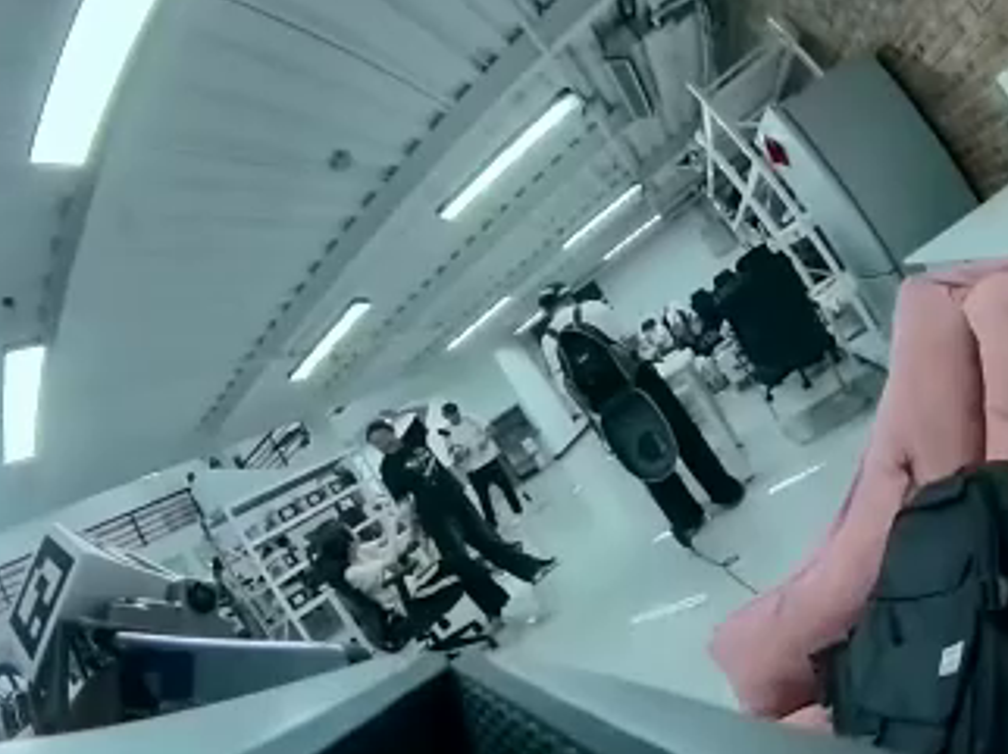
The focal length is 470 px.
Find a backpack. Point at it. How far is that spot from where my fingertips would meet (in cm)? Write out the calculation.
Where the fingertips would meet: pixel (420, 643), depth: about 10.7 cm
Backpack: pixel (599, 370), depth: about 233.5 cm
Forward = object depth - fingertip depth = 233.5 - 10.7 = 222.8 cm
Right of the fingertips: about 76.6 cm
Down from the fingertips: about -30.9 cm
Total distance = sqrt(forward^2 + right^2 + down^2) = sqrt(222.8^2 + 76.6^2 + (-30.9)^2) = 237.6 cm
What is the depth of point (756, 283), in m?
2.39
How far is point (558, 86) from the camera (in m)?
2.89
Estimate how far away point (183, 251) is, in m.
2.42
